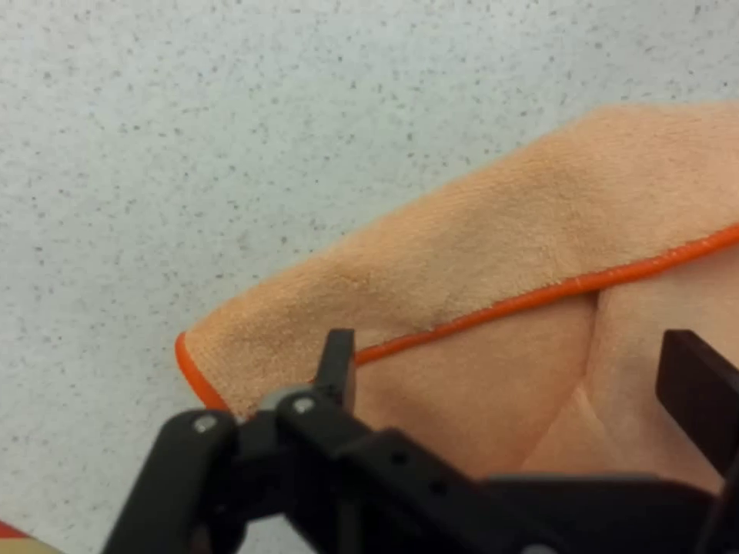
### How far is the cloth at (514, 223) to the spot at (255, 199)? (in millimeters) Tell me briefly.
About 93 millimeters apart.

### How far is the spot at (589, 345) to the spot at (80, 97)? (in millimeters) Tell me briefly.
About 198 millimeters apart.

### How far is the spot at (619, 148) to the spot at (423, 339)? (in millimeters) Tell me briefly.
About 88 millimeters apart.

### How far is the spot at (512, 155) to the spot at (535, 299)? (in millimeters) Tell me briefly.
About 48 millimeters apart.

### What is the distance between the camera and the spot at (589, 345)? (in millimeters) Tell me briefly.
The depth is 186 millimeters.

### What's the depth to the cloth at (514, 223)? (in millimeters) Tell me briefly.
183 millimeters or so.

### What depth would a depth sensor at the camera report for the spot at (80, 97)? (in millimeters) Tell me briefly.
I'd say 207 millimeters.

